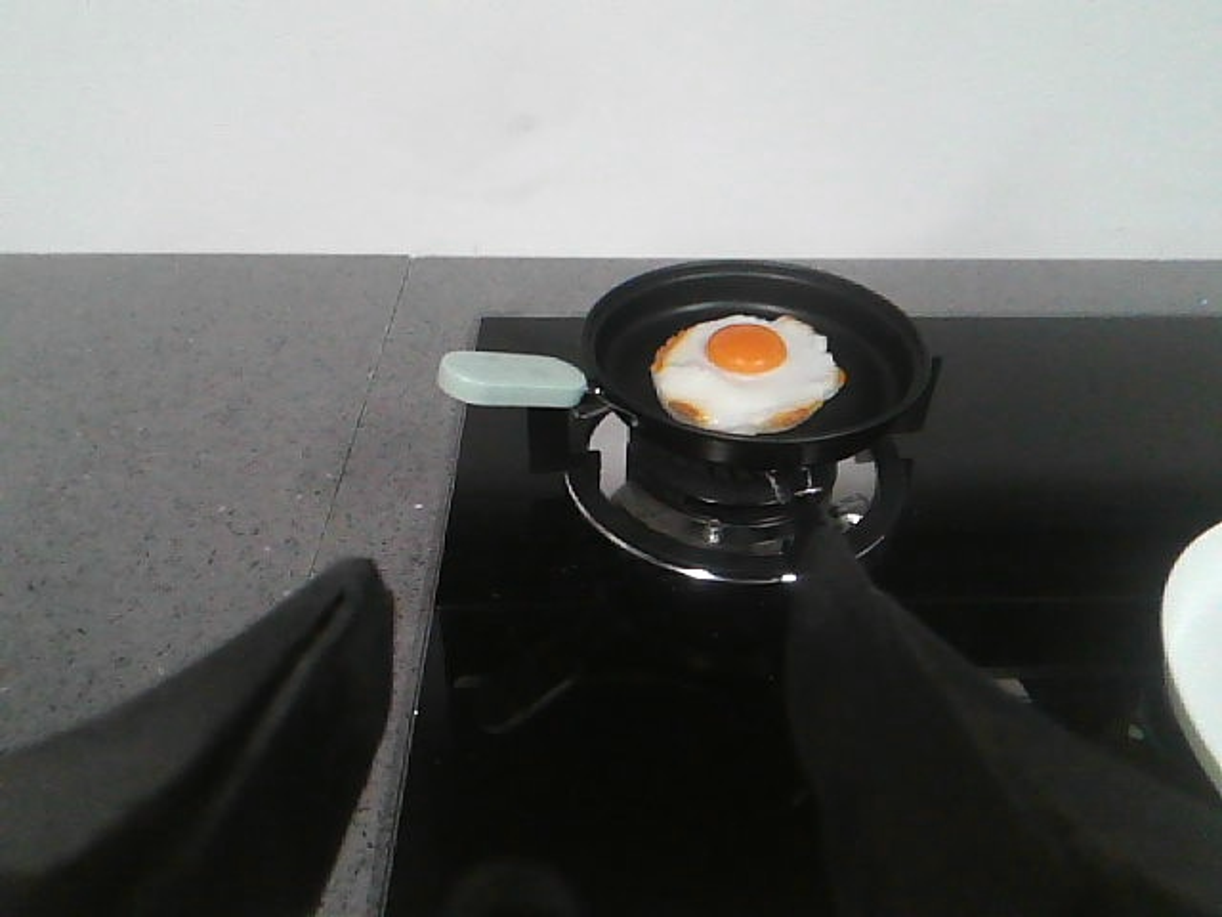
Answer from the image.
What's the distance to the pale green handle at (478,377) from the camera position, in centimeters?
36.6 cm
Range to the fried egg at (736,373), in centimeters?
44.9 cm
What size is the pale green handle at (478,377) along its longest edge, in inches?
2.4 in
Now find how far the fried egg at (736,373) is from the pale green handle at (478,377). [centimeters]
14.0 cm
